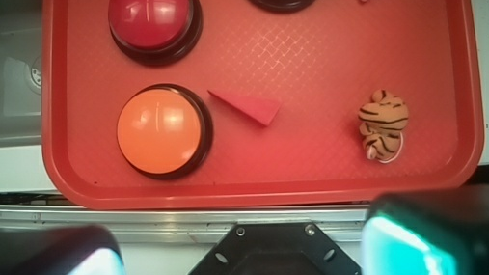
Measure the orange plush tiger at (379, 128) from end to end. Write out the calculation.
Actual span ≈ 6.0 cm
Edge pixels: (373, 158), (388, 92)
Span in the image = sqrt((388 - 373)^2 + (158 - 92)^2) = 68 px
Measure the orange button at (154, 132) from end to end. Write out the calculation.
Actual span ≈ 7.4 cm
Edge pixels: (120, 145), (203, 115)
Span in the image = sqrt((203 - 120)^2 + (145 - 115)^2) = 88 px
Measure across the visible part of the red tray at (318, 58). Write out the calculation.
Actual span ≈ 40.9 cm
Edge pixels: (43, 52), (475, 52)
Span in the image = 475 - 43 = 432 px
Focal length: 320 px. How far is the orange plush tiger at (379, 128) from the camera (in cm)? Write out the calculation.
Distance from the camera = focal length * actual span / span in the image = 320 * 6.0 / 68 = 28.2 cm
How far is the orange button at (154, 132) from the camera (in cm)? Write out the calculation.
Distance from the camera = focal length * actual span / span in the image = 320 * 7.4 / 88 = 26.9 cm
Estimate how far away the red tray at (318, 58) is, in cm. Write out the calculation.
Distance from the camera = focal length * actual span / span in the image = 320 * 40.9 / 432 = 30.3 cm
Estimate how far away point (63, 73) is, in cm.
30.0
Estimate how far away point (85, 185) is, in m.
0.293
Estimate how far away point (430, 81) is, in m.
0.304
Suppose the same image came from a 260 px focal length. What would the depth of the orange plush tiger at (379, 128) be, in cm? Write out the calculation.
Distance from the camera = focal length * actual span / span in the image = 260 * 6.0 / 68 = 22.9 cm
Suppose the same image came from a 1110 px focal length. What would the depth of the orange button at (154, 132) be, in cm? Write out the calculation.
Distance from the camera = focal length * actual span / span in the image = 1110 * 7.4 / 88 = 93.3 cm
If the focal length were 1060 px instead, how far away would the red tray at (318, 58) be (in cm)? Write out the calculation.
Distance from the camera = focal length * actual span / span in the image = 1060 * 40.9 / 432 = 100.4 cm
